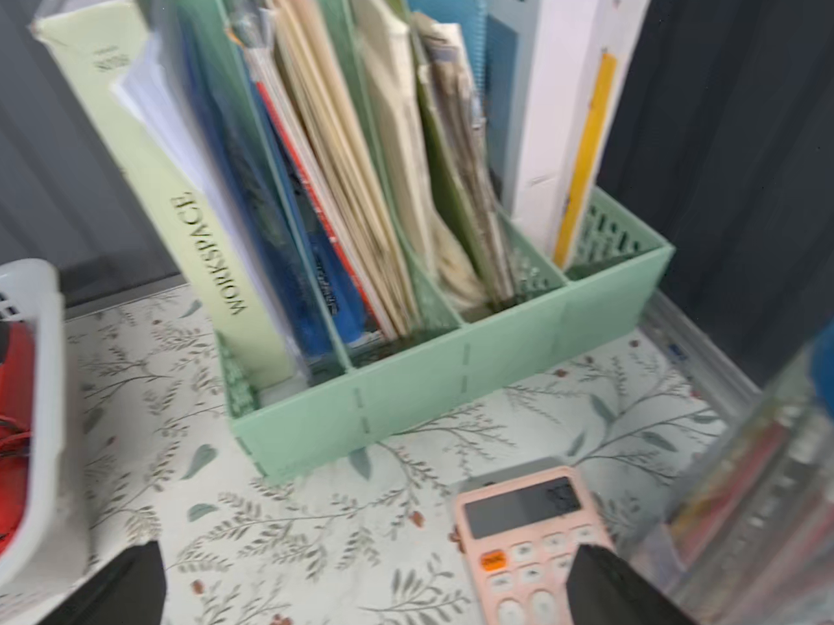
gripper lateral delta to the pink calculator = 0.102 meters right
